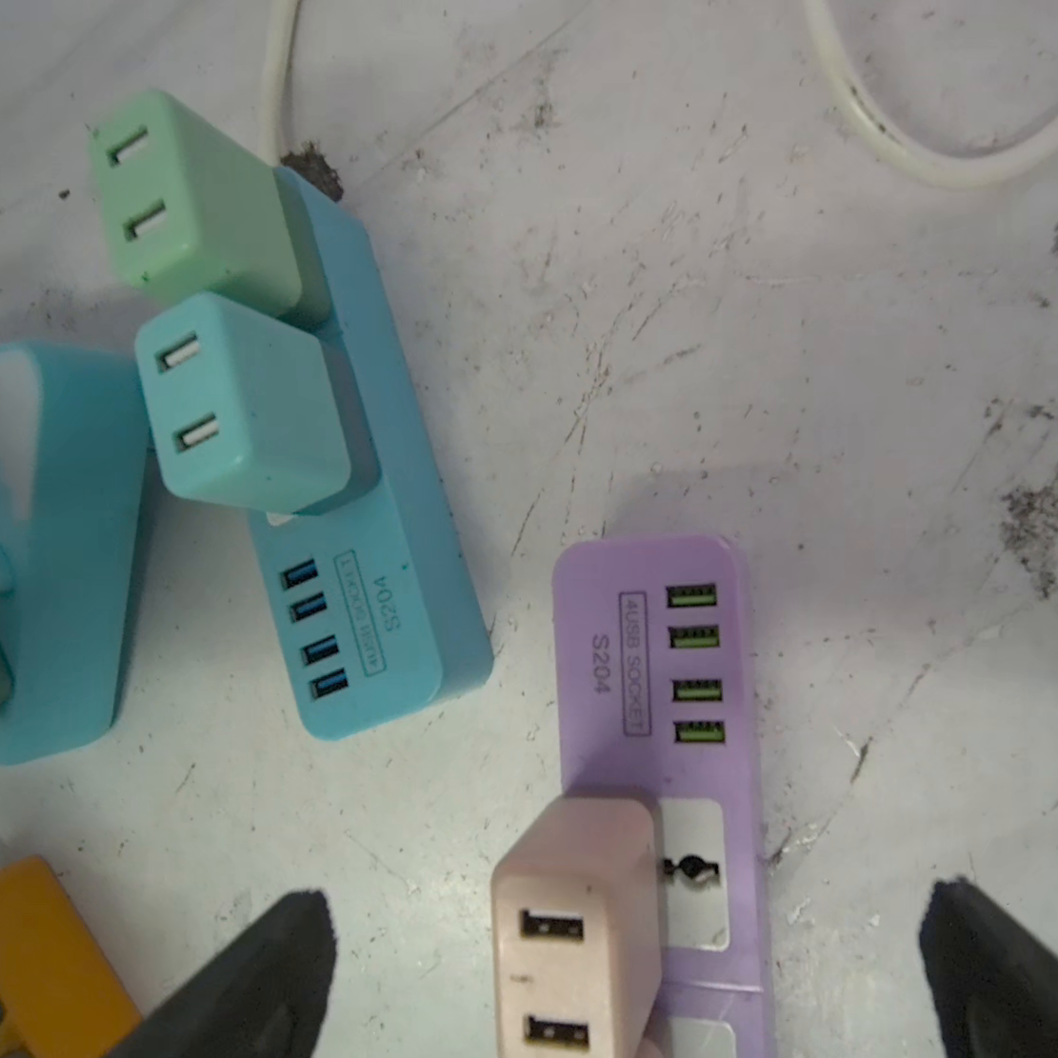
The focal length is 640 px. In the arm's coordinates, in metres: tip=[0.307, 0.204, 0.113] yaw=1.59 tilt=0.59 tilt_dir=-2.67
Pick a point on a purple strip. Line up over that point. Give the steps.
Purple strip: pixel (647, 644)
Spot straight below the gripper: (691, 786)
Offset right in the image ≈ -0.010 m
Offset up in the image ≈ 0.032 m
Image right, in the arm's axes = (cos(yaw), sin(yaw)) = (cos(1.59), sin(1.59)) = (-0.019, 1.000)
Image up, in the arm's axes = (-sin(yaw), cos(yaw)) = (-1.000, -0.019)
Move = offset right × image right + offset up × image up = -0.010 × (-0.019, 1.000) + 0.032 × (-1.000, -0.019) = (-0.032, -0.011) m
Target = tip + move = (0.307, 0.204) + (-0.032, -0.011) = (0.275, 0.193) m
Distance to move = √((-0.032)² + (-0.011)²) = 0.034 m
Lined up before moving (within 0.02 m)? 0.034 ≥ 0.02, so no
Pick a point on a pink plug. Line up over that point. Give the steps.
Pink plug: pixel (572, 950)
Spot straight below the gripper: (691, 786)
Offset right in the image ≈ -0.014 m
Offset up in the image ≈ -0.017 m
Image right, in the arm's axes = (cos(yaw), sin(yaw)) = (cos(1.59), sin(1.59)) = (-0.019, 1.000)
Image up, in the arm's axes = (-sin(yaw), cos(yaw)) = (-1.000, -0.019)
Move = offset right × image right + offset up × image up = -0.014 × (-0.019, 1.000) + (-0.017) × (-1.000, -0.019) = (0.017, -0.014) m
Target = tip + move = (0.307, 0.204) + (0.017, -0.014) = (0.324, 0.190) m
Distance to move = √(0.017² + (-0.014)²) = 0.022 m
Lined up before moving (within 0.02 m)? 0.022 ≥ 0.02, so no
